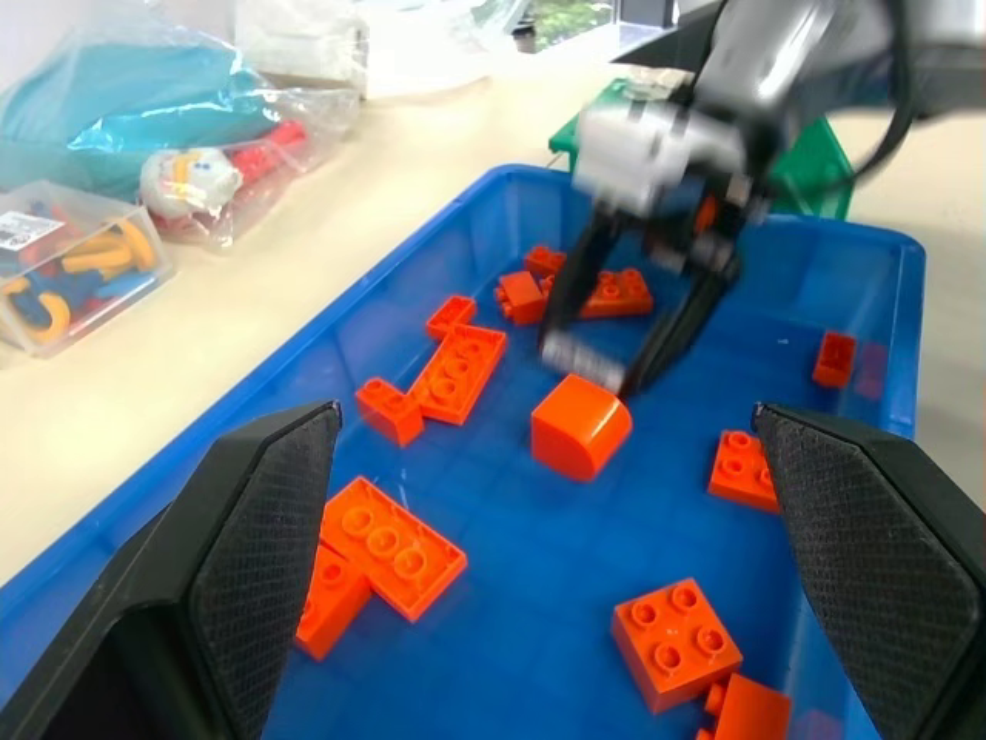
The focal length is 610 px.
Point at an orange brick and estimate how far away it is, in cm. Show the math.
Location: (675, 646)
Edges: (628, 665), (719, 620)
Size in the image = √((719 − 628)² + (665 − 620)²) = 102 px
Physical size ≈ 3.2 cm
Depth = focal length × physical size ÷ size in the image = 610 × 3.2 ÷ 102 = 19.1 cm
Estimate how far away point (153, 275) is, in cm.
39.9
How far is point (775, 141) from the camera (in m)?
0.231
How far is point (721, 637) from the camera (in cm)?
18.2
